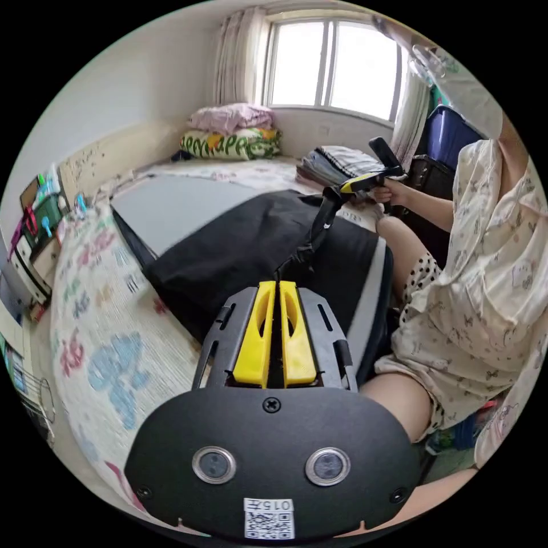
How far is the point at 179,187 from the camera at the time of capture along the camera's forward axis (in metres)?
0.636

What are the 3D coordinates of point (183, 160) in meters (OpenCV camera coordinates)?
(-1.026, -1.338, 1.311)

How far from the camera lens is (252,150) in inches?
44.47

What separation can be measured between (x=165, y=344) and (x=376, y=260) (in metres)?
0.493

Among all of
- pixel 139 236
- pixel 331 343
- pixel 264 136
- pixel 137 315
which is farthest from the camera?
pixel 264 136

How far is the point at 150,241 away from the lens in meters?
0.360

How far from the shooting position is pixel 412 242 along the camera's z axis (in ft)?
1.250

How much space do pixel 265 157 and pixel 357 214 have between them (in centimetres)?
123.7

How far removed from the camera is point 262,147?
1193 millimetres

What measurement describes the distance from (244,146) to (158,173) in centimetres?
78.0

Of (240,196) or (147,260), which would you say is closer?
(147,260)

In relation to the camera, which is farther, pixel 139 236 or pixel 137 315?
pixel 139 236

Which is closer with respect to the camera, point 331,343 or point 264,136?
point 331,343

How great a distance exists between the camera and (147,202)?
0.537m

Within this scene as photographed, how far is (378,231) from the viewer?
1.669ft

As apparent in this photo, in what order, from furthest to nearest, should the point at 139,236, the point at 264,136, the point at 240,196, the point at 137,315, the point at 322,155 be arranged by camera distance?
the point at 264,136 → the point at 322,155 → the point at 240,196 → the point at 139,236 → the point at 137,315

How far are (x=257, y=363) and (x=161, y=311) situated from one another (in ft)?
0.921

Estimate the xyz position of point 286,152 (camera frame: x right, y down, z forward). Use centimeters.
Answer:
(11.7, -137.9, 141.5)

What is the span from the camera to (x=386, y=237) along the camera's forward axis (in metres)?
0.461

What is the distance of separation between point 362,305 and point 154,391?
390 mm

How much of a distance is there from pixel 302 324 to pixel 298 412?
47 mm

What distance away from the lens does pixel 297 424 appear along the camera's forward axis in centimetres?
3.9

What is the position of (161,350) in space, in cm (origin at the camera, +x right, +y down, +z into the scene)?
(-19.0, 11.6, 21.1)
